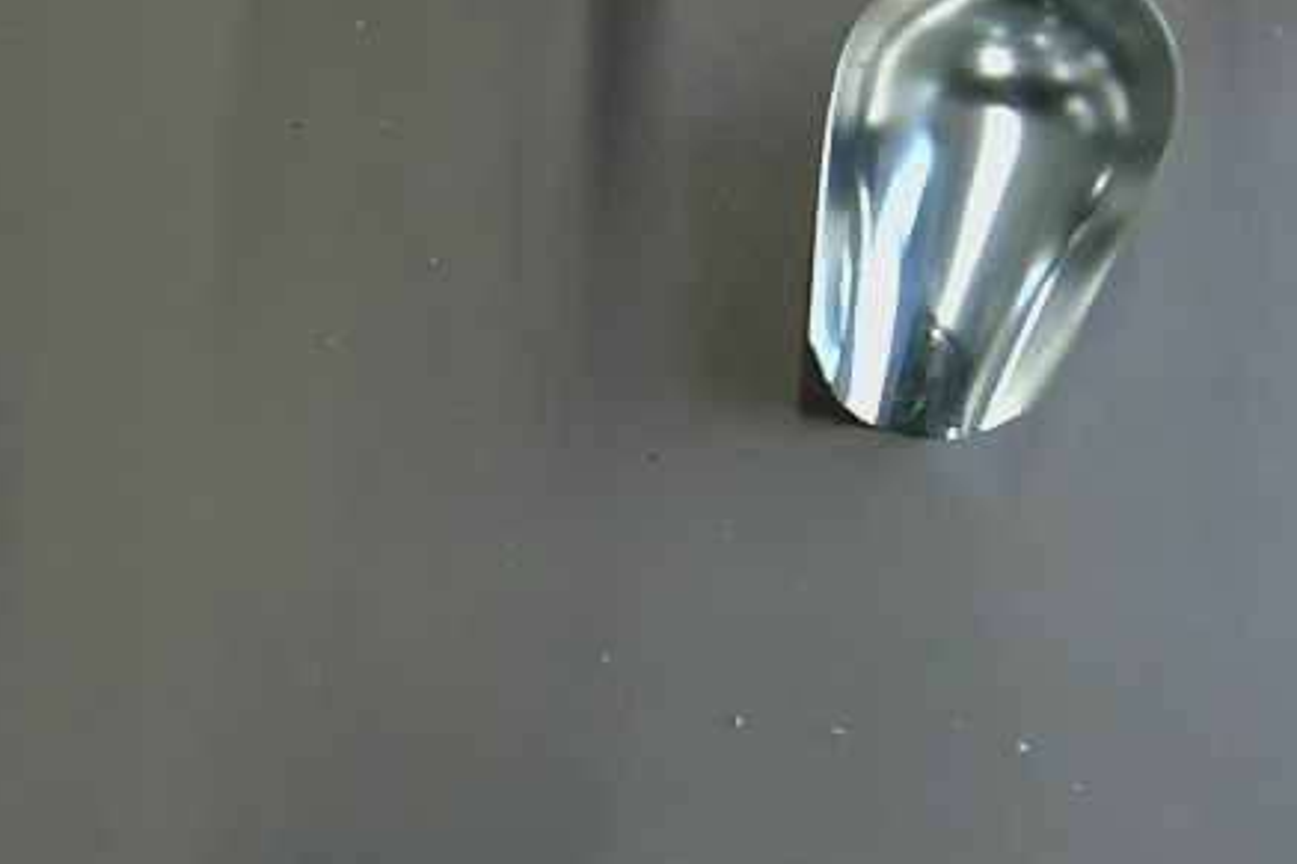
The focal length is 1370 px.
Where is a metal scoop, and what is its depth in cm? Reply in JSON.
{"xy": [977, 215], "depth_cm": 41.6}
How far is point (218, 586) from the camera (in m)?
0.437
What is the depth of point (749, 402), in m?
0.432
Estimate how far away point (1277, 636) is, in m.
0.397
